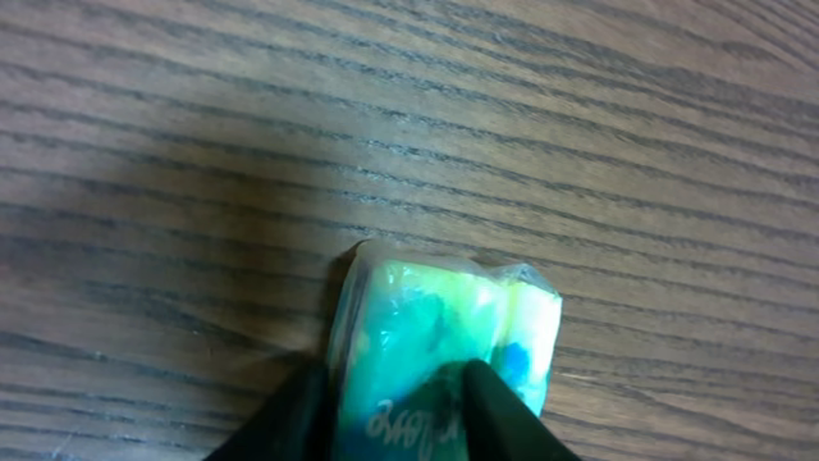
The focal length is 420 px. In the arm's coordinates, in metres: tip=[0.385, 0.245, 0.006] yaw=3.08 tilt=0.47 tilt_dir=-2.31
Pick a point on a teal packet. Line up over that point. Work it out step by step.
Teal packet: pixel (437, 311)
Where the gripper would land: (405, 381)
Offset right in the picture ≈ 0.002 m
Offset up in the picture ≈ 0.019 m
Picture right, in the arm's axes = (cos(yaw), sin(yaw)) = (cos(3.08), sin(3.08)) = (-0.998, 0.062)
Picture up, in the arm's axes = (-sin(yaw), cos(yaw)) = (-0.062, -0.998)
Move = offset right × picture right + offset up × picture up = 0.002 × (-0.998, 0.062) + 0.019 × (-0.062, -0.998) = (-0.003, -0.019) m
New position = tip + move = (0.385, 0.245) + (-0.003, -0.019) = (0.382, 0.226) m
Length of the move = √((-0.003)² + (-0.019)²) = 0.019 m
Lined up already (within 0.02 m)? 0.019 < 0.02, so yes
